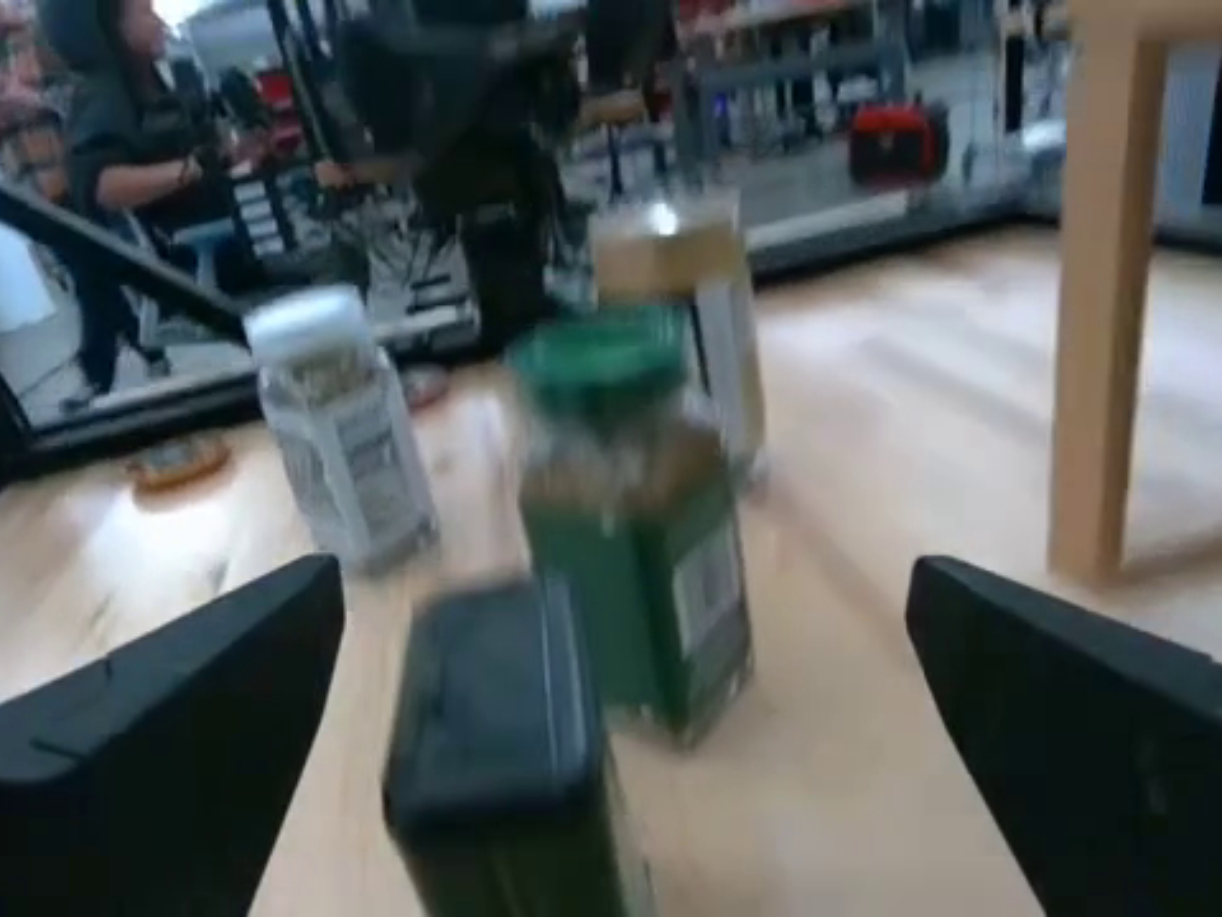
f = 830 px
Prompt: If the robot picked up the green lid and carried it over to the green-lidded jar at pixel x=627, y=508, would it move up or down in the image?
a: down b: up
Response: a: down

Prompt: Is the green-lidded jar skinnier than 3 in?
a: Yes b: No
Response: a: Yes

